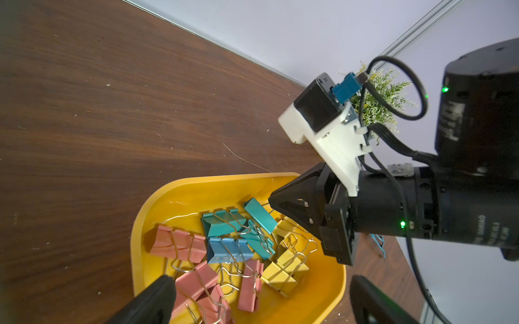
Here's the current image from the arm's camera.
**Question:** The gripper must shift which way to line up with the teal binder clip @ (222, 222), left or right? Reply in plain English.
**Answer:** It's left for the teal binder clip @ (222, 222).

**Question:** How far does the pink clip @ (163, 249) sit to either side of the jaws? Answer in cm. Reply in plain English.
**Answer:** It comes to 9.6 centimeters to the left.

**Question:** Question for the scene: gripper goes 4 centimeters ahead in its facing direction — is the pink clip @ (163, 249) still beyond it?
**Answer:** Yes.

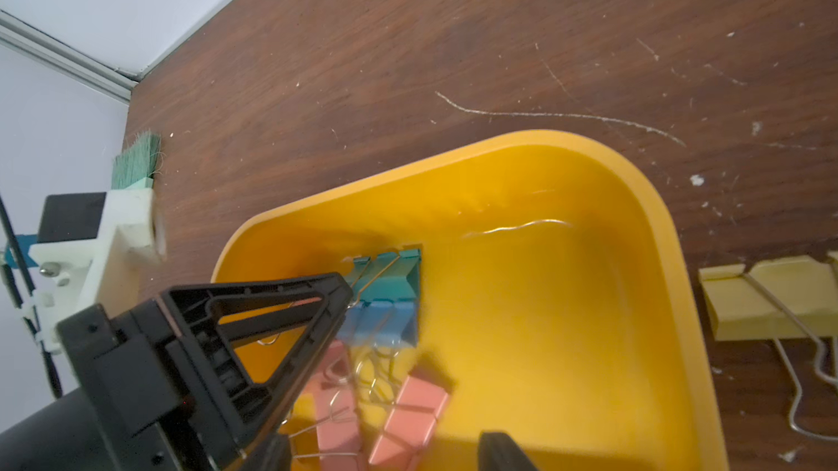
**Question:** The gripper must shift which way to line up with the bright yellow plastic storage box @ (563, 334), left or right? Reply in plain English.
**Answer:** It's right for the bright yellow plastic storage box.

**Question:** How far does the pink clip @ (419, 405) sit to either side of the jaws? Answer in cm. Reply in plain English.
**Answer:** It comes to 2.8 centimeters to the right.

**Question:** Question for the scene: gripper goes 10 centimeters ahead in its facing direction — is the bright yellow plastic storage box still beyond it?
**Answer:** No.

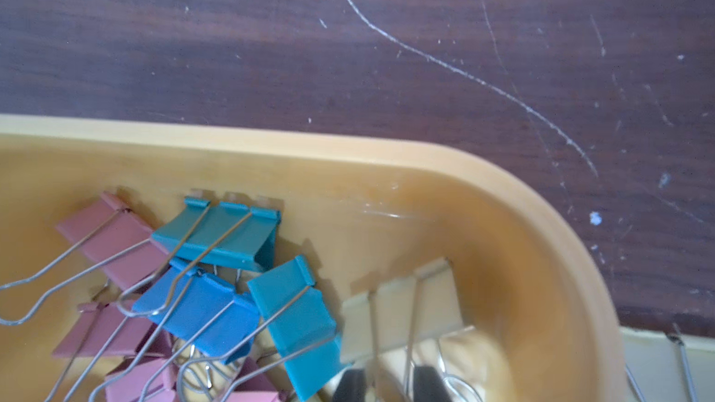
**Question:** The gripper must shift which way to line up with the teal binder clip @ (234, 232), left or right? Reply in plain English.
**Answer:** It's left for the teal binder clip @ (234, 232).

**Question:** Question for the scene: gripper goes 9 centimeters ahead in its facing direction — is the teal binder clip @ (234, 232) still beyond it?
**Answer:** No.

